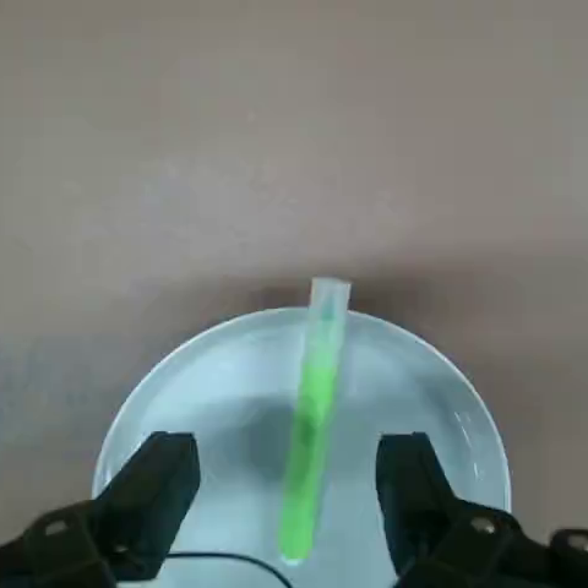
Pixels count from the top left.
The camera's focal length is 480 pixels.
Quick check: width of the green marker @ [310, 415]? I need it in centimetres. 1.6
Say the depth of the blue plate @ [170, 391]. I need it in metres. 0.209
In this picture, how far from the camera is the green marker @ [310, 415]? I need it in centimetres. 20.2
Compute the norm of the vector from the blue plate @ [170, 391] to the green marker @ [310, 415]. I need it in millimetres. 63
